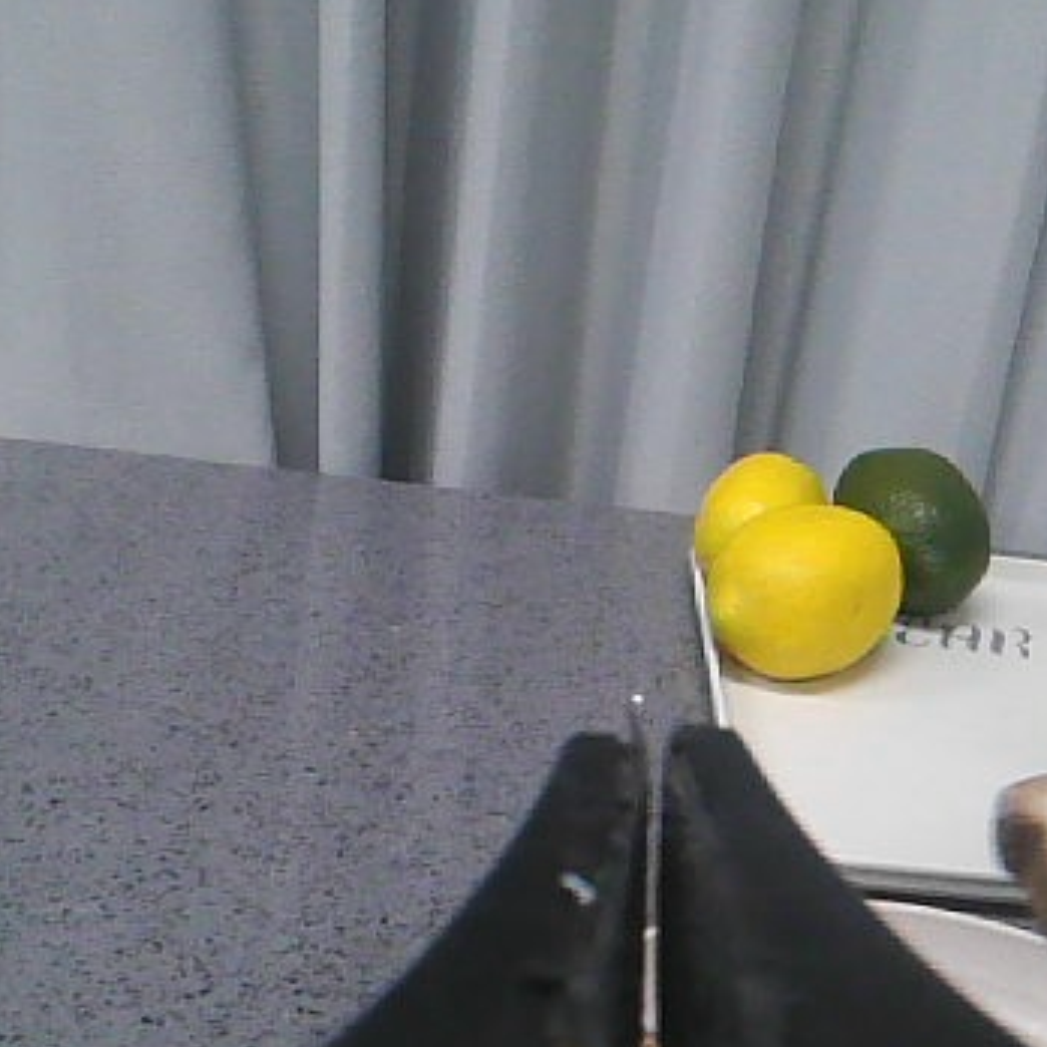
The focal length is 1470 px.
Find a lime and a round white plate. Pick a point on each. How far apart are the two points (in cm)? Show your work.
Lime: pixel (919, 491), depth: about 61.0 cm
Round white plate: pixel (1003, 970), depth: about 37.0 cm
Difference in the image plane: about 12.0 cm
Depth difference = 61.0 - 37.0 = 24.0 cm
Straight-line distance = sqrt(difference in the image plane^2 + depth difference^2) = sqrt(12.0^2 + 24.0^2) = 26.8 cm
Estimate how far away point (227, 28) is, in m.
0.67
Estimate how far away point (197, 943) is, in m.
0.38
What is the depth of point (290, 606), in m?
0.58
